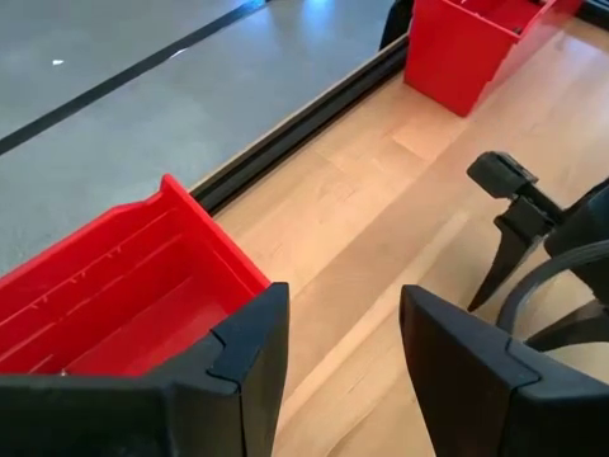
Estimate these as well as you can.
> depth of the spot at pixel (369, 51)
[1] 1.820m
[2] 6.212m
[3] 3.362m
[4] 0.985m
1
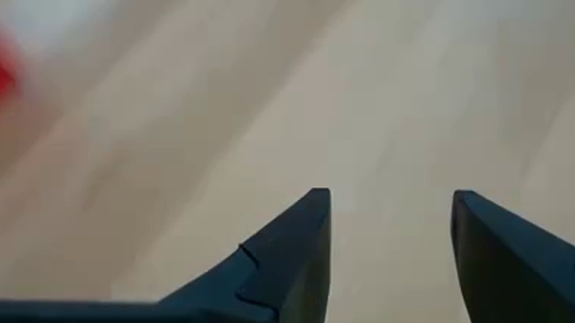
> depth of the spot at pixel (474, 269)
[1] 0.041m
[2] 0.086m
2
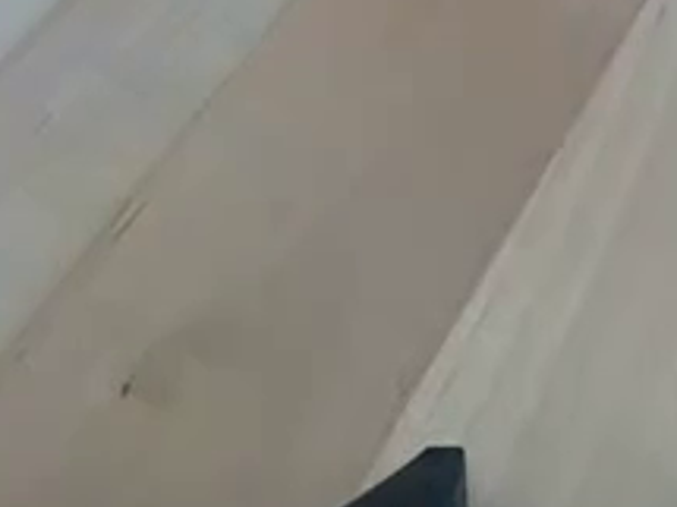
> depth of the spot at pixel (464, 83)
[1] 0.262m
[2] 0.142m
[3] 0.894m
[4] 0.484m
2
